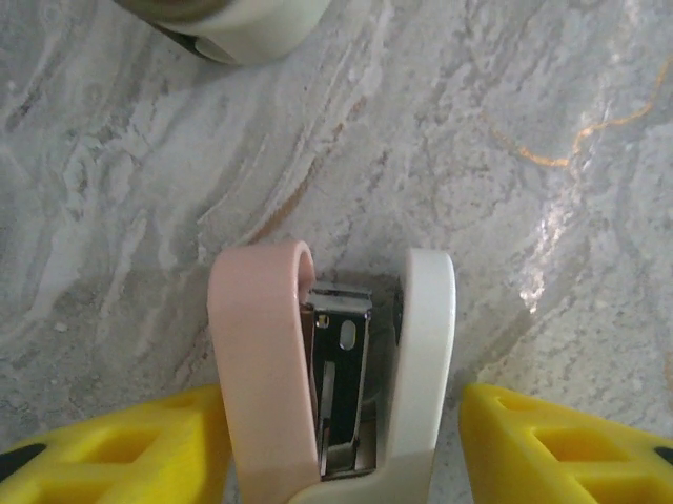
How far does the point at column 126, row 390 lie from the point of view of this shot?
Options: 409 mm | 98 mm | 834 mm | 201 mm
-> 98 mm
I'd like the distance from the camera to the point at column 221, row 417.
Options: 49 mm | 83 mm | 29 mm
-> 83 mm
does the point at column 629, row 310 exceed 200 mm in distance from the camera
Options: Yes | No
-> No
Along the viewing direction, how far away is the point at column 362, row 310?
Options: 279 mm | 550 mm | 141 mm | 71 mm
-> 71 mm
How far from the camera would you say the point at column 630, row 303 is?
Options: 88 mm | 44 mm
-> 88 mm
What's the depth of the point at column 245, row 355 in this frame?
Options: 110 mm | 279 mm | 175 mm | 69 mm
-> 69 mm
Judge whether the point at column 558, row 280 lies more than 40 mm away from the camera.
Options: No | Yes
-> Yes
